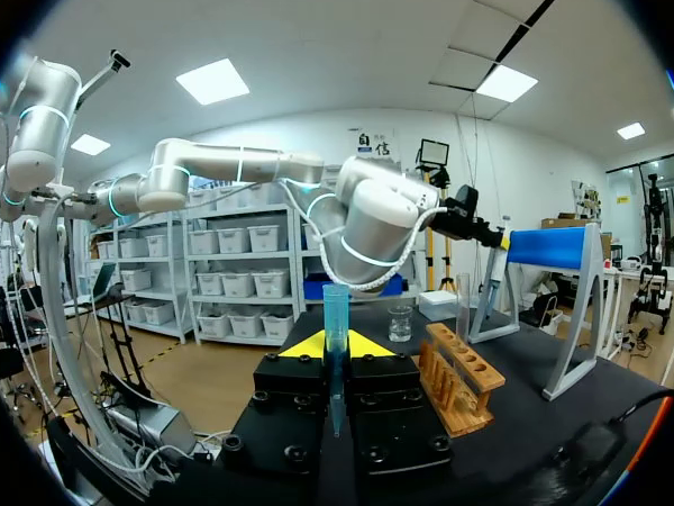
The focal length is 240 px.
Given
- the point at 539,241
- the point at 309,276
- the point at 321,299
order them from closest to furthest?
the point at 539,241 < the point at 321,299 < the point at 309,276

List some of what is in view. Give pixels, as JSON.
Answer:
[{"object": "glass test tube", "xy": [463, 305]}]

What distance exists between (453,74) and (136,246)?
4.101 m

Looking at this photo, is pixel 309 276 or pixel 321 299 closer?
pixel 321 299

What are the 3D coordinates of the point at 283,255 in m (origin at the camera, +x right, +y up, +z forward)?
(-0.466, -0.025, 2.038)

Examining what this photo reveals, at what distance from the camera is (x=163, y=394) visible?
114.1 cm

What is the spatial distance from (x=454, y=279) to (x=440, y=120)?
1.970 meters

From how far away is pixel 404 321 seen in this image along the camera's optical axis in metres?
0.562

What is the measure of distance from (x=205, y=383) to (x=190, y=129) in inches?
117.49

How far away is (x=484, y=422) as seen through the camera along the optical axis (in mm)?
210

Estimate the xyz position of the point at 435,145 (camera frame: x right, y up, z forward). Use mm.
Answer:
(820, 890, 1711)

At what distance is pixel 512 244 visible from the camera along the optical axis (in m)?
0.410

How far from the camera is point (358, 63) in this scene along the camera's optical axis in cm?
164.4

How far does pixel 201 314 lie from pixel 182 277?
2.020 ft

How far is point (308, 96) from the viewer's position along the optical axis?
7.111ft

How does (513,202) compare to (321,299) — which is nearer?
(321,299)

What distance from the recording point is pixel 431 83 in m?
1.880

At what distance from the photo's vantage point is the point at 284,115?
251.3cm
